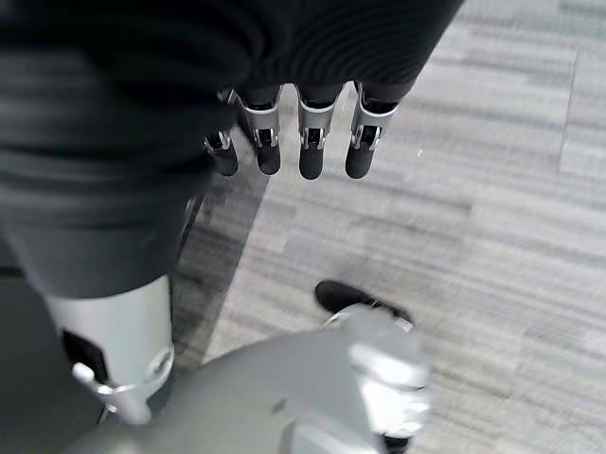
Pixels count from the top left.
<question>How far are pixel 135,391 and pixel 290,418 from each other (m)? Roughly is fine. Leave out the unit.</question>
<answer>0.07</answer>
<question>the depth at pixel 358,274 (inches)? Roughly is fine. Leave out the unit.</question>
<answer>23</answer>
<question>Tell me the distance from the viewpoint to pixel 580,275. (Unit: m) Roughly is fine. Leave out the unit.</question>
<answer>0.51</answer>
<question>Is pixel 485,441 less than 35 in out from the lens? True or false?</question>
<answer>True.</answer>
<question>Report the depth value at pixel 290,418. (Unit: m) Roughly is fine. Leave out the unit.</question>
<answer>0.12</answer>
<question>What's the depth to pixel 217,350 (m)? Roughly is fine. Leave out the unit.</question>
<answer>0.61</answer>
